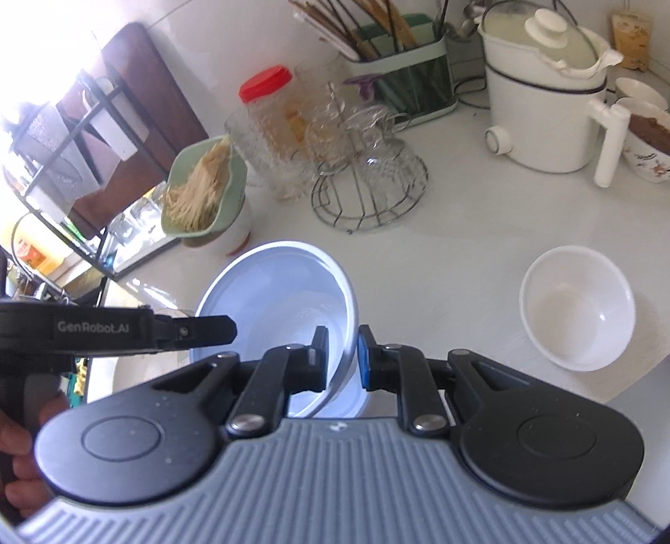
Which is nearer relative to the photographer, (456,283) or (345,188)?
(456,283)

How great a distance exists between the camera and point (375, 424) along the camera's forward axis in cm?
5.5

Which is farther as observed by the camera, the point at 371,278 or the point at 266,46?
the point at 266,46

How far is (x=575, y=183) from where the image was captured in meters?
0.31

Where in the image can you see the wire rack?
(369, 201)

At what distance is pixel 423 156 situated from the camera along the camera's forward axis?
0.43 m

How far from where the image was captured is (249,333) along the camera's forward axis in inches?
7.14

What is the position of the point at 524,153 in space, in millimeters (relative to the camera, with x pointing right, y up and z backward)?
(243, 133, -338)

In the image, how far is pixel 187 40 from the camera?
38.2cm

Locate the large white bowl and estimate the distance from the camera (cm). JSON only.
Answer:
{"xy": [289, 293], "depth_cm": 18.1}

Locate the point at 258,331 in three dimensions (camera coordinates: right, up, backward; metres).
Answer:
(-0.050, -0.047, -0.182)

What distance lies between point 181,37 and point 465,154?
502mm

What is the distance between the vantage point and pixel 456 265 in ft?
1.03

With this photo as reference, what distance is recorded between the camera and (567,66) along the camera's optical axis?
207mm

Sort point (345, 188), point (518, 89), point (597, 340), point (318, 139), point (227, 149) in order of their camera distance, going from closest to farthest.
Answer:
point (597, 340) → point (518, 89) → point (227, 149) → point (318, 139) → point (345, 188)

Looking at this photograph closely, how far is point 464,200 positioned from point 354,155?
17.6 centimetres

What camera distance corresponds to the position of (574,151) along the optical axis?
0.29 m

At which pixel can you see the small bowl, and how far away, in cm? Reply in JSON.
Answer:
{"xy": [578, 308], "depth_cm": 23.6}

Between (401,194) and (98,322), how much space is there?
36.8 cm

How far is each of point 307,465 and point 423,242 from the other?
323 mm

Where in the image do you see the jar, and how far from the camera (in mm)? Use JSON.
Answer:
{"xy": [272, 134], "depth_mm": 407}
